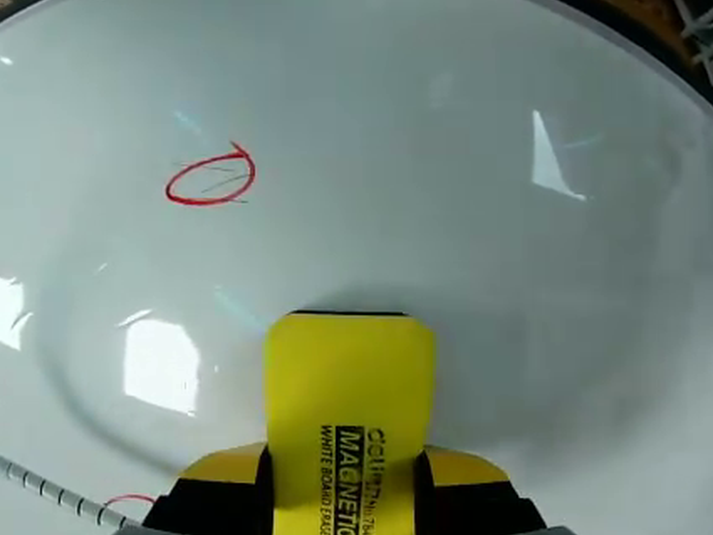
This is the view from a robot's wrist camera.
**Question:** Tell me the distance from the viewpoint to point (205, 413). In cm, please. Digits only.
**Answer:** 11.9

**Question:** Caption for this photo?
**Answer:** A gripper holds a yellow magnetic whiteboard eraser near a red oval drawn on a glossy white surface.

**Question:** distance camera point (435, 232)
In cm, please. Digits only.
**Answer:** 12.6

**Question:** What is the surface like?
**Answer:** It is a glossy white surface with bright reflections and red marker lines.

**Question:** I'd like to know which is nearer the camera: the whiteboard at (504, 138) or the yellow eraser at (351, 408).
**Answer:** yellow eraser

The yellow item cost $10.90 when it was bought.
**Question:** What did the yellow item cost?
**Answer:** $10.90

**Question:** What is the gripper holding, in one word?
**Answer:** Eraser

